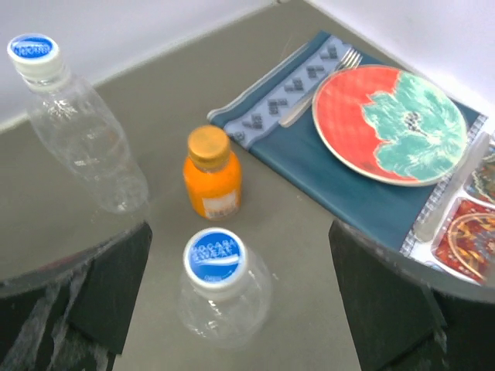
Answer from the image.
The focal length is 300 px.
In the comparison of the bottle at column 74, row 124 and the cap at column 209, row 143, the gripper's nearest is the cap.
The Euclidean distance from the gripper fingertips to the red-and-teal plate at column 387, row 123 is 38.4 cm.
